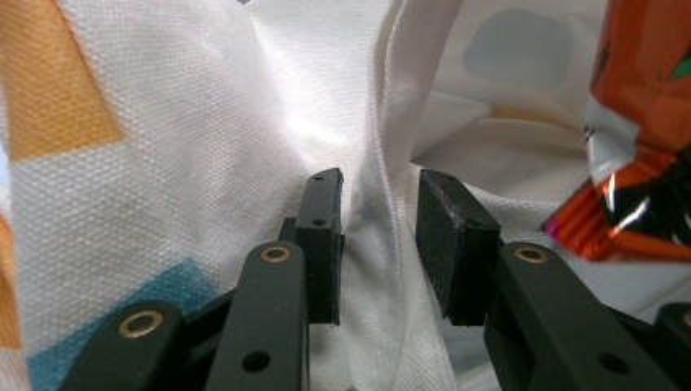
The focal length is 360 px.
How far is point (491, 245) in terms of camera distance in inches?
2.97

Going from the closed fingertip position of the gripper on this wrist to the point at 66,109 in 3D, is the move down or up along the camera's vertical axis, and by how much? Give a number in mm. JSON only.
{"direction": "up", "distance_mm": 19}

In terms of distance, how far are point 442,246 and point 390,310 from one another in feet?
0.08

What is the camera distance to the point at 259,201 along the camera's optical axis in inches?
3.85

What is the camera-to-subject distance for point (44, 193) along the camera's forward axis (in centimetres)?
5.8

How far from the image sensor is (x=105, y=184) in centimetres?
6.2

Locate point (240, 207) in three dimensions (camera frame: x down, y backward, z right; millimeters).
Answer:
(3, -92, -27)

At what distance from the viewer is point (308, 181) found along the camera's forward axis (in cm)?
10.0

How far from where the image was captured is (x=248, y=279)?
0.06 metres

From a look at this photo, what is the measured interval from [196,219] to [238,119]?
0.098 feet

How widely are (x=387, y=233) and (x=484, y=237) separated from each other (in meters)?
0.03

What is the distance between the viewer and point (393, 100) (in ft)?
0.34

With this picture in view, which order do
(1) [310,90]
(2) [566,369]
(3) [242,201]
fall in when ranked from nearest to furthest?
(2) [566,369]
(3) [242,201]
(1) [310,90]

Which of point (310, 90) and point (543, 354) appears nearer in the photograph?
point (543, 354)

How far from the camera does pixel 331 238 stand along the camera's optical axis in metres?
0.08

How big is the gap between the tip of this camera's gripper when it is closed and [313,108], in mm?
63

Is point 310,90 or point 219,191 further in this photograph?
point 310,90

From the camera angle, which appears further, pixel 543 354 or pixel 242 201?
pixel 242 201

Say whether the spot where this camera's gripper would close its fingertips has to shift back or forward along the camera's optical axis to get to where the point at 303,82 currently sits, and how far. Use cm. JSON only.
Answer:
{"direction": "forward", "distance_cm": 5.1}

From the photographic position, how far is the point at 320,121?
0.15m

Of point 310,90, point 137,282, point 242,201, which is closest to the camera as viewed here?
point 137,282

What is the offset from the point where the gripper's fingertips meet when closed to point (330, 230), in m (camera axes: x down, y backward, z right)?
(0.006, 0.034, -0.013)

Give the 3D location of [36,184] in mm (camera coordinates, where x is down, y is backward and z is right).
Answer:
(-2, -57, -50)

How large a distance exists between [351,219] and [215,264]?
0.141ft

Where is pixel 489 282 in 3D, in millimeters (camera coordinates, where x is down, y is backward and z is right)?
(18, -75, 31)
